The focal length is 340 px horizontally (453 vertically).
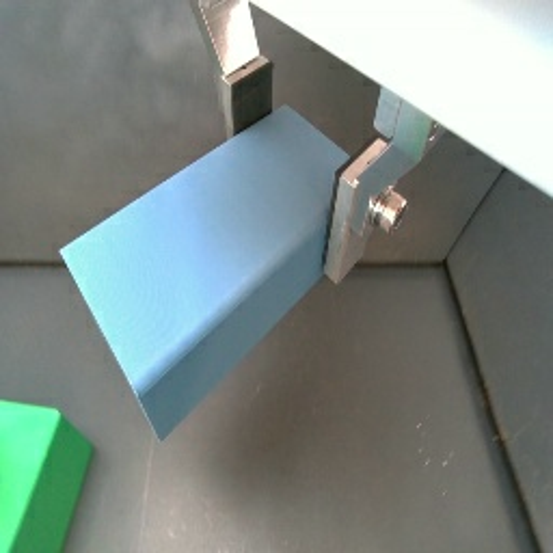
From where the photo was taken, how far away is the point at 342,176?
0.116 m

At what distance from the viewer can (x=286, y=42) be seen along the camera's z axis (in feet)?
0.910

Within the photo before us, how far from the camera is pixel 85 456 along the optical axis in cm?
22.7

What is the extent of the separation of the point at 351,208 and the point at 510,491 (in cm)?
21.7

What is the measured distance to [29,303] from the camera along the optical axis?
29.2 centimetres

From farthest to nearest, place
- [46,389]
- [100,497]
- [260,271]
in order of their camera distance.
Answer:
[46,389]
[100,497]
[260,271]

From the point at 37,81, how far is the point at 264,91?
238 millimetres

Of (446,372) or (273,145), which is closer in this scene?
(273,145)

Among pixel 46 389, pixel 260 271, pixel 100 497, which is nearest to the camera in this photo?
pixel 260 271

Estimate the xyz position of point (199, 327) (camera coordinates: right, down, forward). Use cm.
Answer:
(-2.1, 1.1, 10.3)

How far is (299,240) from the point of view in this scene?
124 mm

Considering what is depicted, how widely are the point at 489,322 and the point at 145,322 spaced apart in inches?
10.53

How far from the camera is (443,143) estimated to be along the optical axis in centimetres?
29.0

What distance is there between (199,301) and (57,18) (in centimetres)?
28.0

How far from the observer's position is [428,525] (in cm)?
21.8

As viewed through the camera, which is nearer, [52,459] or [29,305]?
[52,459]

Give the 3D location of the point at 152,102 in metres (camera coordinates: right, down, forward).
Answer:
(-0.100, -0.112, 0.285)

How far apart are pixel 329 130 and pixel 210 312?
221 millimetres

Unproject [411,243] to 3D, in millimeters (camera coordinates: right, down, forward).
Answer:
(128, -24, 306)

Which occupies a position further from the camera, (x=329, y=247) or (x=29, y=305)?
(x=29, y=305)

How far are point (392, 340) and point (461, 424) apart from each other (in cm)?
6.7

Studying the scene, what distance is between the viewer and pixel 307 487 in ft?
0.749

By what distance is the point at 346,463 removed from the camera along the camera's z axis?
236 mm
